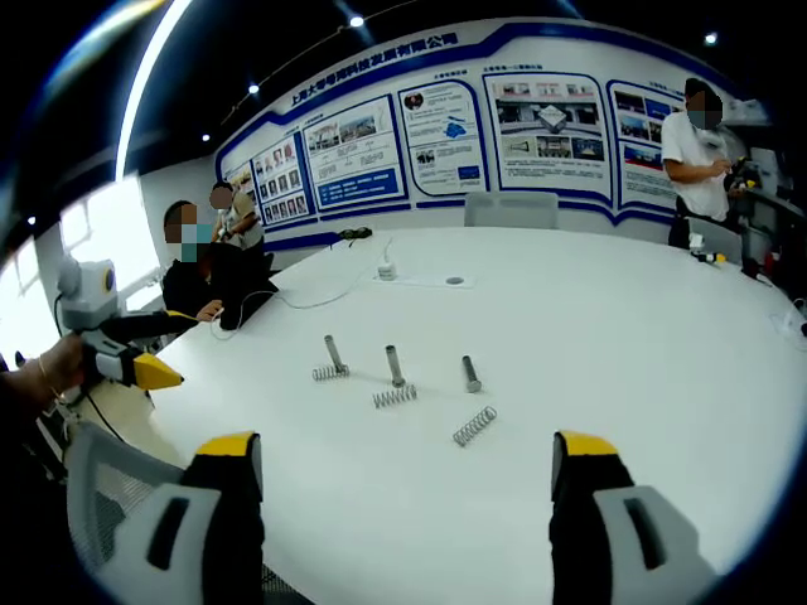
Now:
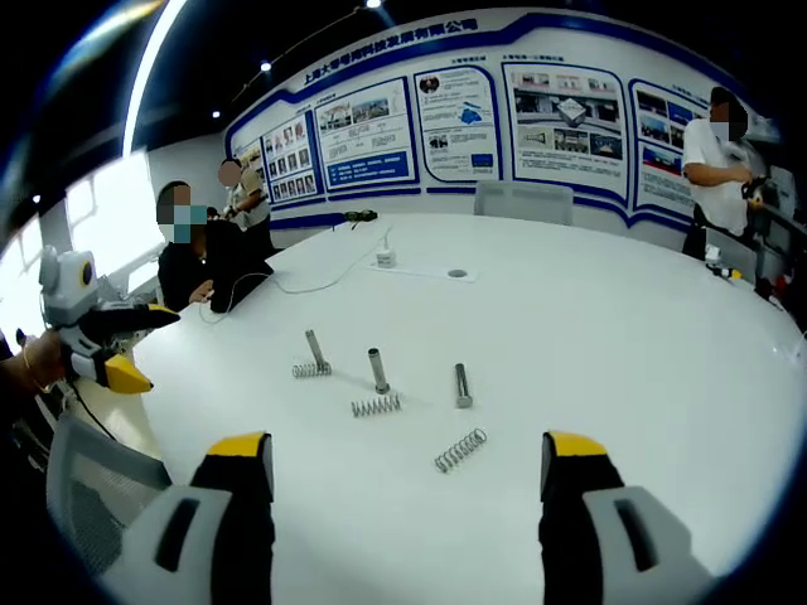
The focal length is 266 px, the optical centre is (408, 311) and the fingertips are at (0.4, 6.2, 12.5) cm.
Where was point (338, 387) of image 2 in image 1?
[357, 385]
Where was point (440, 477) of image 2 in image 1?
[456, 454]
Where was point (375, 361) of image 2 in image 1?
[392, 356]
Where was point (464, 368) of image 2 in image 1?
[471, 359]
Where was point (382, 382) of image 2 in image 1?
[398, 377]
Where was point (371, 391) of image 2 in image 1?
[388, 385]
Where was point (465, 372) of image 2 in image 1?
[472, 363]
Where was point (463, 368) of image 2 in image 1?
[470, 360]
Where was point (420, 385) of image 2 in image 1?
[432, 376]
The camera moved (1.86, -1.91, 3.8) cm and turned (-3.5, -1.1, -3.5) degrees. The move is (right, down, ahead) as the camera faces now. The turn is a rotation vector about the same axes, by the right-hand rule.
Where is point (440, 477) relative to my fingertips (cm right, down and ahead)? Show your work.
In image 1: (456, 454)
Lens distortion: too large to triangulate
Estimated depth ≈ 19.8 cm
Right of the camera ≈ 2.8 cm
Down from the camera ≈ 14.4 cm
Offset = (right, down, depth) - fingertips = (2.8, 14.4, 19.8) - (0.4, 6.2, 12.5) = (2.4, 8.2, 7.3) cm
If I closed now, would that point be between the fingertips? no
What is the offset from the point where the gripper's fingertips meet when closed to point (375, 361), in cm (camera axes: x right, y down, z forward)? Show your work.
In image 1: (392, 356)
Lens distortion: small
Without the rotation = (392, 356) rotated by (3.5, 1.1, 3.5) degrees = (395, 339)
Disparity in y = 339 - 361 = -22 px
Pixels from centre = 339 - 311 = 28 px
Depth = (focal length * move down - pixels from centre * move ahead) / disparity = (266 * (-1.91) - 28 * 3.8) / (-22) = (-508.06 - 106.4) / (-22) = -614.46 / (-22) = 27.9 cm
Right of the camera = (x - centre x) * depth / focal length = (375 - 408) * 27.9 / 266 = -3.5 cm
Down from the camera = (y - centre y) * depth / focal length = (361 - 311) * 27.9 / 266 = 5.2 cm
Offset = (right, down, depth) - fingertips = (-3.5, 5.2, 27.9) - (0.4, 6.2, 12.5) = (-3.9, -1.0, 15.4) cm
If I closed now, would that point be between the fingertips? no
